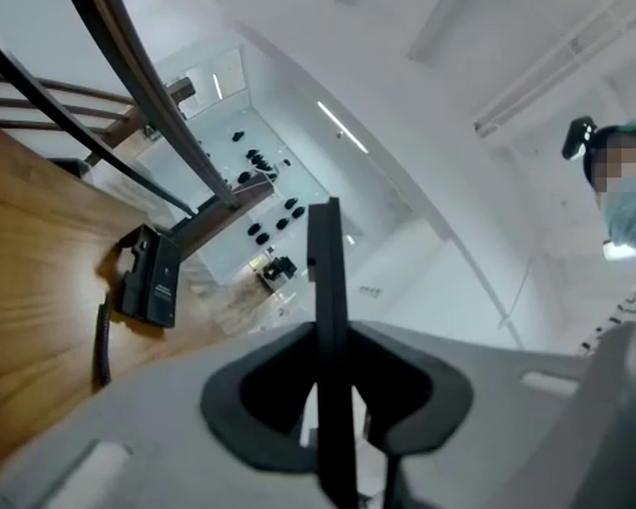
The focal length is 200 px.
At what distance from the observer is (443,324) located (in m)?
1.515

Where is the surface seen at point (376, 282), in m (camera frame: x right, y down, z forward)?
(0.647, 0.322, 2.170)

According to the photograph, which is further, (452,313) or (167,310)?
(452,313)

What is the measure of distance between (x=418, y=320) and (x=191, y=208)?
1.731 metres

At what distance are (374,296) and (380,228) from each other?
2.052 meters

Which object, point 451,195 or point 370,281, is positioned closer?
point 451,195

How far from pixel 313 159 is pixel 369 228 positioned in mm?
1686

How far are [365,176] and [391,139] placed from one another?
2.145 m

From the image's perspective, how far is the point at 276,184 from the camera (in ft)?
11.353

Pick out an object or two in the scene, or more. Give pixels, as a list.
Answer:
- handset (325, 286)

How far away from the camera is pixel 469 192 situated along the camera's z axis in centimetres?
163.5

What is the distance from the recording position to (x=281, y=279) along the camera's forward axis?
13.969 feet

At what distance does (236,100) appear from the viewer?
10.277 feet

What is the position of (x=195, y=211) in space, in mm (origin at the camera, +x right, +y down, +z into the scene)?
(-669, -219, 979)

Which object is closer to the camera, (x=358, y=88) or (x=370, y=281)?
(x=358, y=88)

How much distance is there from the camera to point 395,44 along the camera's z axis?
5.499 ft

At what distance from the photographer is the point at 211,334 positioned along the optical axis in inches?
21.87

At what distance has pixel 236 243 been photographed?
3.268m
